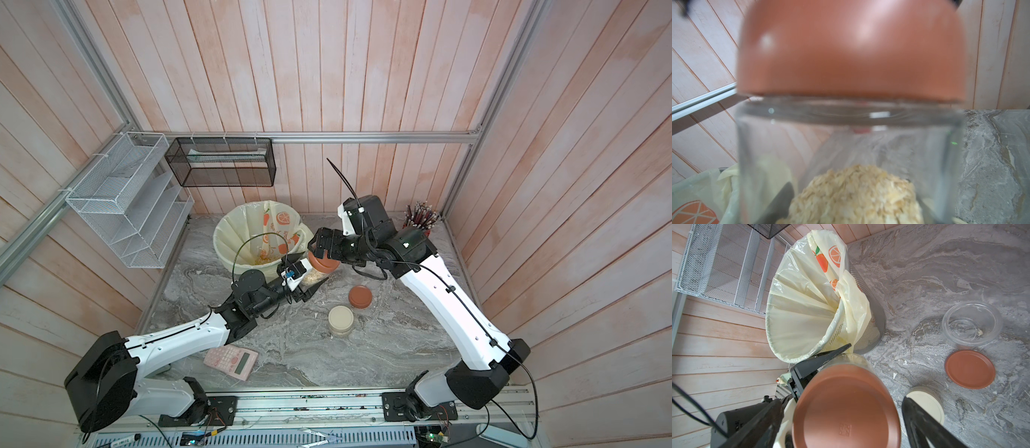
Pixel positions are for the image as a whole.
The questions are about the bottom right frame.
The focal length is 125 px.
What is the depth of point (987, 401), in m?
0.278
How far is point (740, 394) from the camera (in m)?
0.613
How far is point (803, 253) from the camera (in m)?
0.307
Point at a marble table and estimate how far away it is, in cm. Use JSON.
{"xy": [962, 262], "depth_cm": 33.4}
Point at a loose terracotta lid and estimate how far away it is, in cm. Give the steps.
Location: (969, 369)
Opposite edges: (964, 387), (975, 351)
Apparent size = √((975 - 964)² + (387 - 351)²) = 38 px
Real size ≈ 8.2 cm
Depth = focal length · real size / apparent size = 125 · 8.2 / 38 = 27.0 cm
